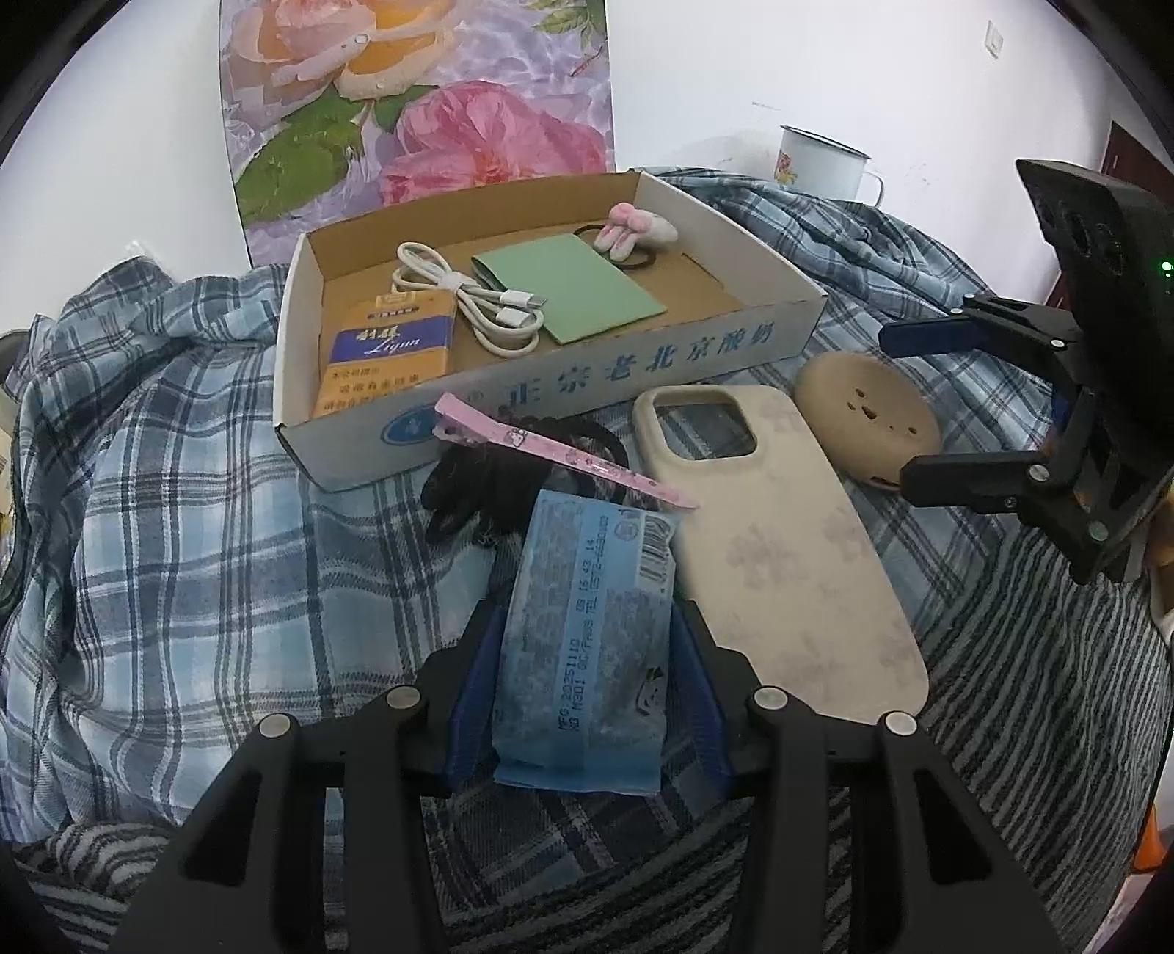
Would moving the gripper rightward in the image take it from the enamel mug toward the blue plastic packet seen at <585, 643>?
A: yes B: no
B

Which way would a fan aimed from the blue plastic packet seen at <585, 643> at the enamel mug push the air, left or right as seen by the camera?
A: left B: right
B

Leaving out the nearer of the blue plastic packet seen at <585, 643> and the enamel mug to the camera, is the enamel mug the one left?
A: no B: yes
B

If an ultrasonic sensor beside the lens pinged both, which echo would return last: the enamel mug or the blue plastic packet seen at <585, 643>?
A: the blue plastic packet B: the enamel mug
B

